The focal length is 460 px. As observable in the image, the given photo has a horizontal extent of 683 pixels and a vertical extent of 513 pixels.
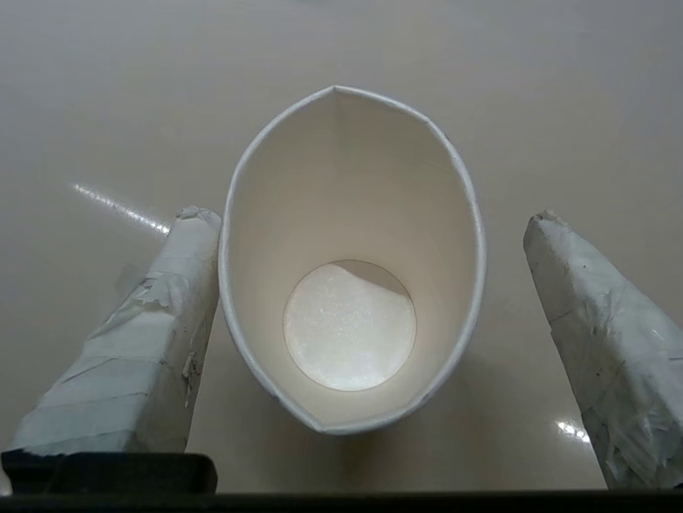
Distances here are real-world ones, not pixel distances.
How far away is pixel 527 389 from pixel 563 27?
0.652 feet

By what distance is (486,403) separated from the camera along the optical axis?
172 mm

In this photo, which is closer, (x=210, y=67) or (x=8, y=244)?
(x=8, y=244)

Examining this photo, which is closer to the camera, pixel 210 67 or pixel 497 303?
pixel 497 303

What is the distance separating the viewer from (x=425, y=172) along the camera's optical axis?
0.385 ft

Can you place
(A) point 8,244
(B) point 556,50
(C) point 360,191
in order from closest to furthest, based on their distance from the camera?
(C) point 360,191 → (A) point 8,244 → (B) point 556,50

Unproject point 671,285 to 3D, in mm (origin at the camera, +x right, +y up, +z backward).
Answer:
(136, -12, -189)

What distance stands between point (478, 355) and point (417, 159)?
3.76 inches

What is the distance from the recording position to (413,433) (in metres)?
0.168

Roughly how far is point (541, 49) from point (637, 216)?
104 mm

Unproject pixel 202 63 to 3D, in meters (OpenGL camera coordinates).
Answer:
(-0.075, 0.104, -0.247)

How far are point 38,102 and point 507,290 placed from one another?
0.822 ft

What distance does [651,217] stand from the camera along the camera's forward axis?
202mm

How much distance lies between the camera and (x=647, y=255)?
19.5cm

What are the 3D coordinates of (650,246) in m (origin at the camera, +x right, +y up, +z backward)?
(0.132, 0.004, -0.196)

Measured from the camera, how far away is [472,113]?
228 millimetres

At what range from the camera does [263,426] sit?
6.71 inches

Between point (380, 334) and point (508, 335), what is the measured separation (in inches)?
1.99

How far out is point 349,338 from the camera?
0.594 feet

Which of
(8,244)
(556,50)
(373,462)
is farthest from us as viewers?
(556,50)

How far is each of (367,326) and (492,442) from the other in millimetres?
62

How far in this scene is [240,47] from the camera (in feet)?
0.824
